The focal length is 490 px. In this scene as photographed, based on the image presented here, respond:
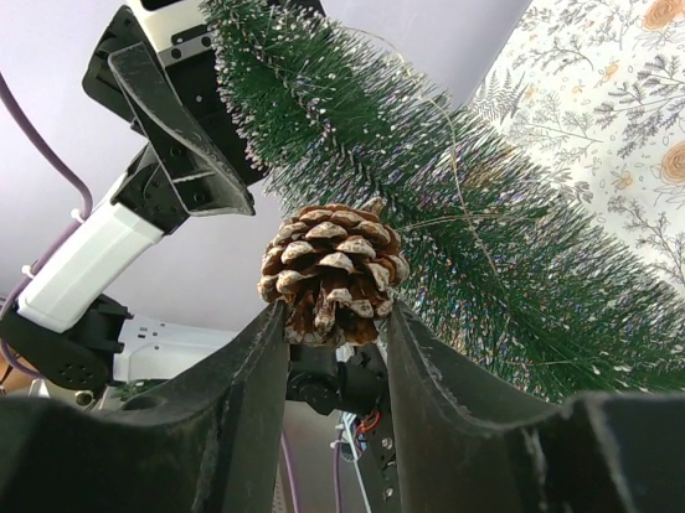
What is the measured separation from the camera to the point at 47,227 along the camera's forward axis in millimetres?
764

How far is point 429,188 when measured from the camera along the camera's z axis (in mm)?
193

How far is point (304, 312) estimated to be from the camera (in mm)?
134

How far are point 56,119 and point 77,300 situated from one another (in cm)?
36.0

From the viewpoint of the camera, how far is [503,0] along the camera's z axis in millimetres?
752

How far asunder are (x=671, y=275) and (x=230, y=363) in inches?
15.62

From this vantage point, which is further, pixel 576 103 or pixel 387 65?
pixel 576 103

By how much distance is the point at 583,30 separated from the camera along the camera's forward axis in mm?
565

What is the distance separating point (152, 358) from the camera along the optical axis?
1.766 ft

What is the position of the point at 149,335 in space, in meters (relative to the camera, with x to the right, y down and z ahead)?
(-0.218, 0.089, 0.549)

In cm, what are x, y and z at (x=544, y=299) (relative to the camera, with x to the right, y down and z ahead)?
(8.8, 1.9, 21.1)

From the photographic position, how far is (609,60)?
20.11 inches

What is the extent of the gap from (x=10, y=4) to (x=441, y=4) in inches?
23.55

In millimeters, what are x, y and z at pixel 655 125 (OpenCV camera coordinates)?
(284, -119, 435)

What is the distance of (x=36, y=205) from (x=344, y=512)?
2.104 ft

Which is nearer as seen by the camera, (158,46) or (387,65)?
(387,65)

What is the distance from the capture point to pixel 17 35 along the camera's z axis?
63.6 centimetres

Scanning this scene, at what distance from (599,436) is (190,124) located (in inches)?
10.15

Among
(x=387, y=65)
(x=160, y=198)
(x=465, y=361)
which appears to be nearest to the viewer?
(x=465, y=361)

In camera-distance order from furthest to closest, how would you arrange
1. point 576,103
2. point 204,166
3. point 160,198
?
point 576,103 → point 160,198 → point 204,166

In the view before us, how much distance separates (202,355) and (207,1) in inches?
17.05

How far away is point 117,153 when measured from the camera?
73.3cm

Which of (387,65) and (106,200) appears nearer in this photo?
(387,65)
